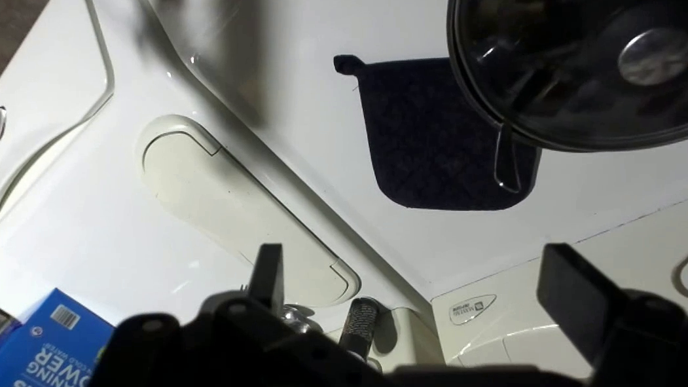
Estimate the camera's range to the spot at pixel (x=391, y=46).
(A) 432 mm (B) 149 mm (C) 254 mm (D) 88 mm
(A)
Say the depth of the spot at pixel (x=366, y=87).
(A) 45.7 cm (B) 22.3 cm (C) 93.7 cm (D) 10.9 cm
(A)
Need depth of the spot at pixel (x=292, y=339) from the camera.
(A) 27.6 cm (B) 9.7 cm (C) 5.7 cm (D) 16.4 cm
(B)
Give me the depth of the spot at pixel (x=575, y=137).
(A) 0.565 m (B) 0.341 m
(B)
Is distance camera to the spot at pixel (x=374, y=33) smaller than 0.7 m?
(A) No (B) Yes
(B)
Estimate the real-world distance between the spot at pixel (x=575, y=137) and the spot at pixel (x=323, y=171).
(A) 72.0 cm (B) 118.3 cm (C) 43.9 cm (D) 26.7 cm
(D)
